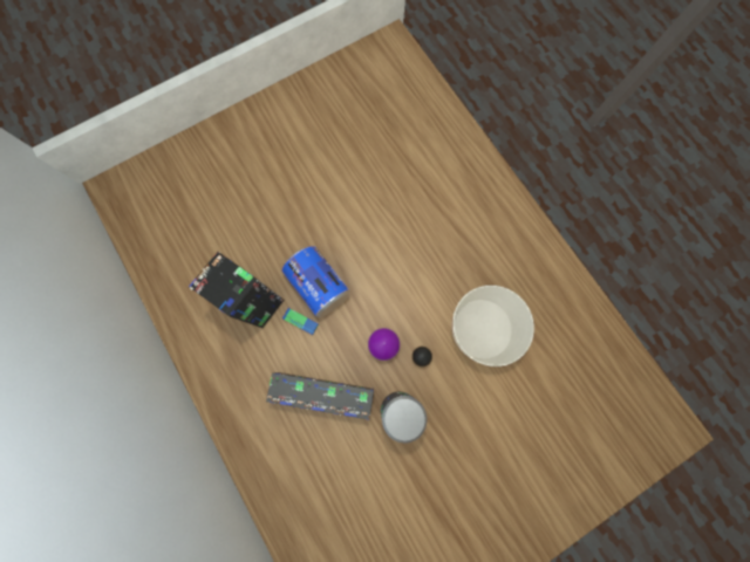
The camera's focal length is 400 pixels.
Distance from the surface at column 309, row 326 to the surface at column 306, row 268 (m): 0.110 m
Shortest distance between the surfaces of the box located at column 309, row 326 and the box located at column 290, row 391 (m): 0.074 m
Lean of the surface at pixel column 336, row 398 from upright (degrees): 90°
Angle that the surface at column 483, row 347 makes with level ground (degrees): 0°
